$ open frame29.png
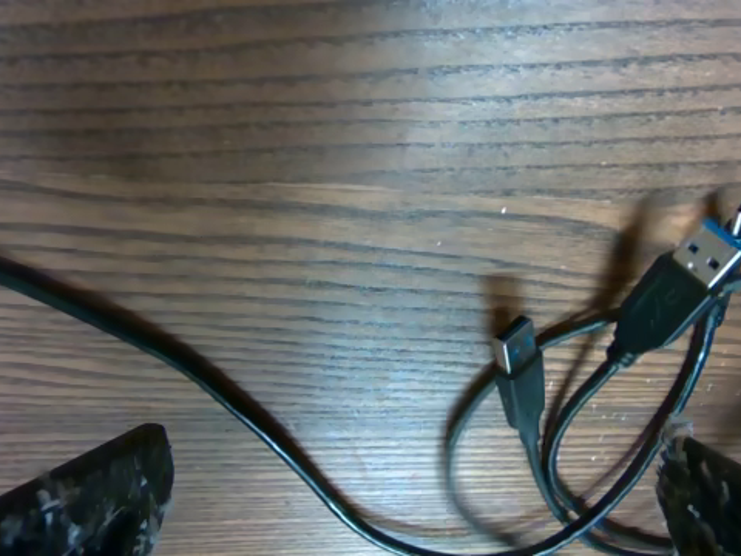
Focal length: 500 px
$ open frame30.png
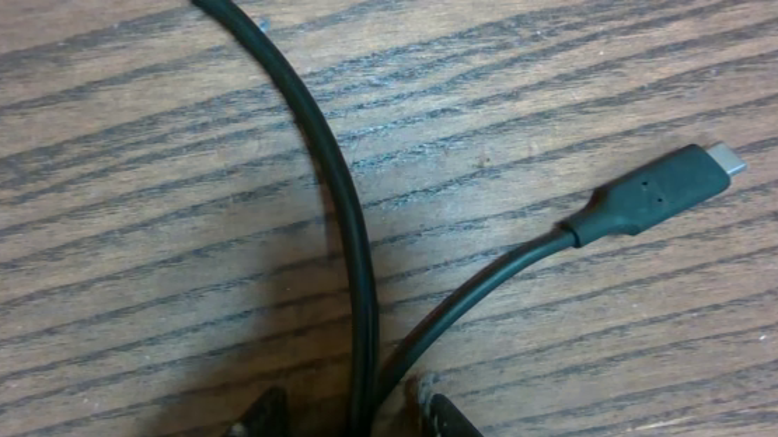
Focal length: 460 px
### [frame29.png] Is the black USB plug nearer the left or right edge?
right

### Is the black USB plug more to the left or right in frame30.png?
right

